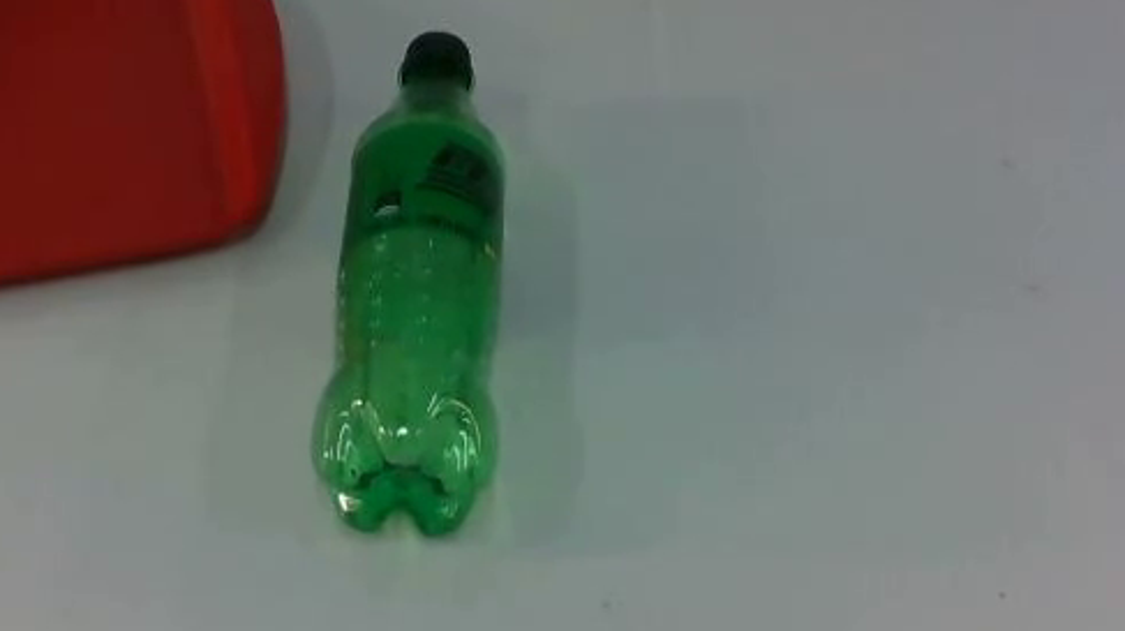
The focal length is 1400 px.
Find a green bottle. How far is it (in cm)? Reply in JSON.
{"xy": [407, 417], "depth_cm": 45.4}
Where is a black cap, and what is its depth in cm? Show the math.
Pixel: (437, 54)
Opposite edges: (406, 57), (470, 62)
Apparent span = √((470 − 406)² + (62 − 57)²) = 64 px
True span ≈ 2.7 cm
Depth = focal length × true span ÷ apparent span = 1400 × 2.7 ÷ 64 = 59.1 cm
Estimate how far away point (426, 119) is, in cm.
53.6
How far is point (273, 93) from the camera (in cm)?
61.2
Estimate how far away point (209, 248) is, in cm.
58.4
